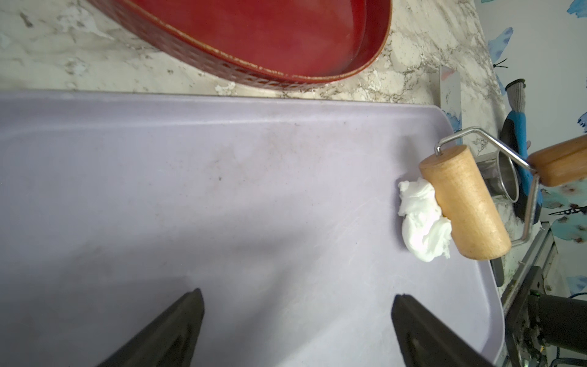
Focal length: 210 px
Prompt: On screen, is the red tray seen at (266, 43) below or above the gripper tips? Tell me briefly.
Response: In the 2D image, the red tray seen at (266, 43) is above the gripper tips.

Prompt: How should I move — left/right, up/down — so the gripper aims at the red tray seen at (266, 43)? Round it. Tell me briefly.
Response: Just 0.02m left and 0.11m up.

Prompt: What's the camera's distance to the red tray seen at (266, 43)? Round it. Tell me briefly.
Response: Depth: 0.14m.

